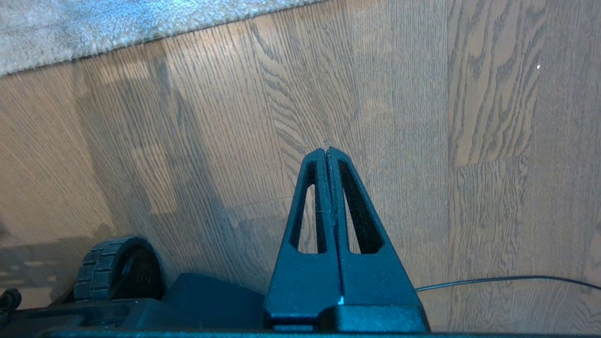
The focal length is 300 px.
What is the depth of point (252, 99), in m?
0.430
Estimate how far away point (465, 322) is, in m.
0.601
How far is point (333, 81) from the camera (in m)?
0.417
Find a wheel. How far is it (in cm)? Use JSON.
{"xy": [119, 269], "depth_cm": 44.7}
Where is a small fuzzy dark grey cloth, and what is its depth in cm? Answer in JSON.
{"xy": [55, 31], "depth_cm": 38.1}
